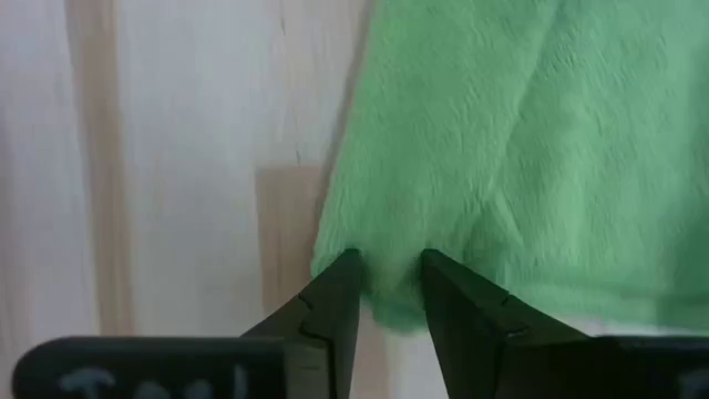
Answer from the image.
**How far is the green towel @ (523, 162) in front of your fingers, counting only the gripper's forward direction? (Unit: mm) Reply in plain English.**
8 mm or so.

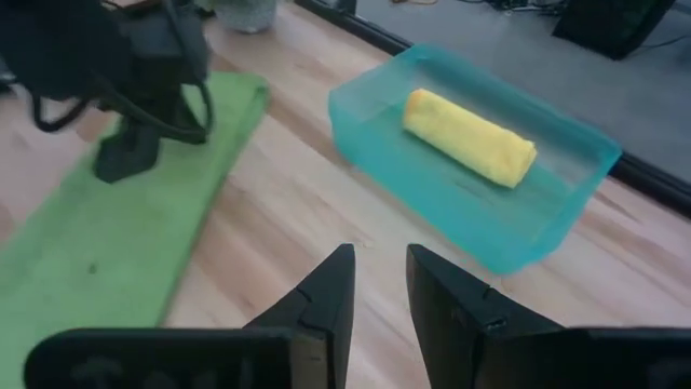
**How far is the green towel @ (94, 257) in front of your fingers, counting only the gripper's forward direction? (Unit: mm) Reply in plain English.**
171 mm or so.

